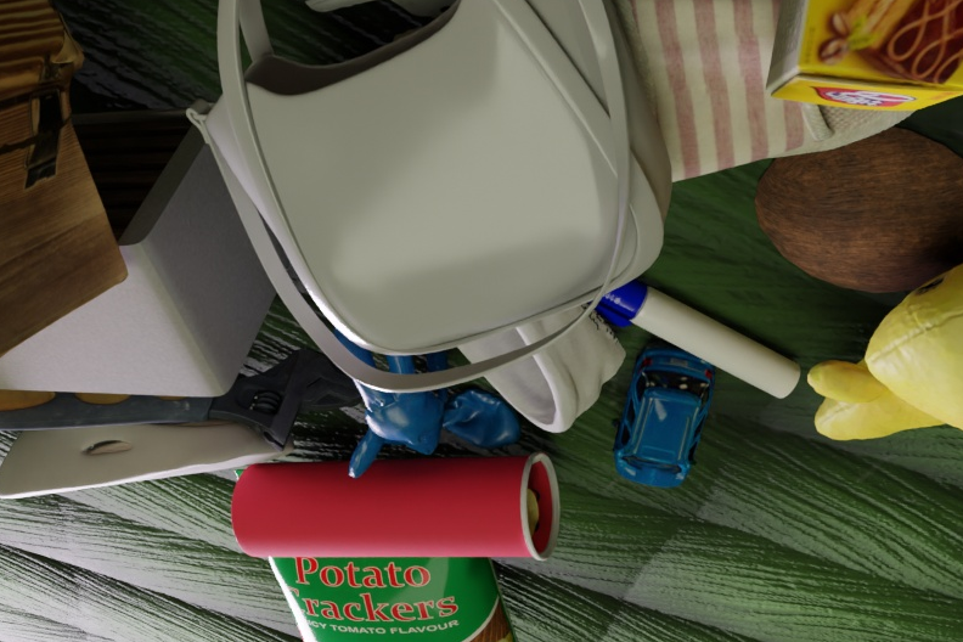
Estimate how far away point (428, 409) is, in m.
0.67
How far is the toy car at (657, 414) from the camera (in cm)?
69.0
